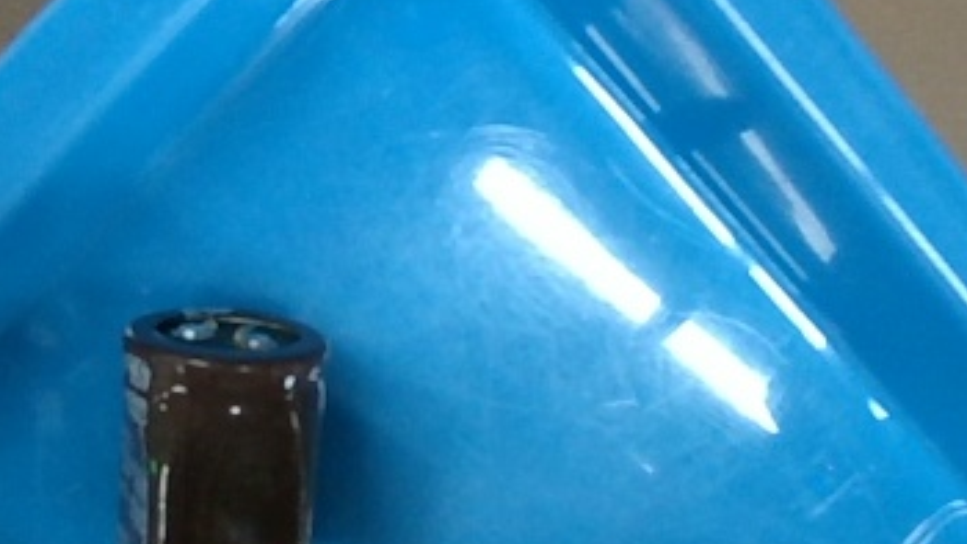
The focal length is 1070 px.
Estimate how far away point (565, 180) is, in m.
0.174
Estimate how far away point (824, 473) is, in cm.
19.5
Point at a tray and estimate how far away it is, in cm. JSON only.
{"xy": [454, 75], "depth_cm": 16.7}
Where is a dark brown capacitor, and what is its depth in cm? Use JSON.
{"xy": [219, 385], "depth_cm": 14.0}
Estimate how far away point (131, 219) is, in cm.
16.2
